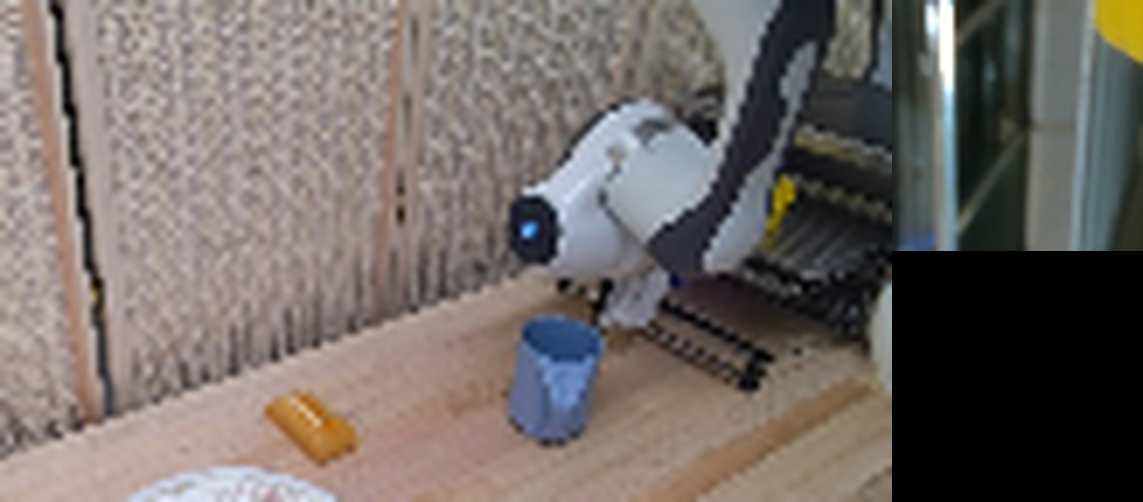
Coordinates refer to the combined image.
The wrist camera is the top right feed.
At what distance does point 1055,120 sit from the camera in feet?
0.400

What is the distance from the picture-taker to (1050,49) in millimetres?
119

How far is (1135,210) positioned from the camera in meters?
0.293

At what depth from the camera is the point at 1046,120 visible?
0.405ft

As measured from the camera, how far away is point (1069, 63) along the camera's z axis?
117 mm

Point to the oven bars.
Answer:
(946, 163)

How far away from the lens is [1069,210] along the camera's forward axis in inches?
4.91

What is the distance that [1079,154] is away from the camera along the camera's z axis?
0.121 m

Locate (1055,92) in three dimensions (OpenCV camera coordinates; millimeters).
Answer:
(8, -5, 120)

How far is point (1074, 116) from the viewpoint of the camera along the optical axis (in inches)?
4.70
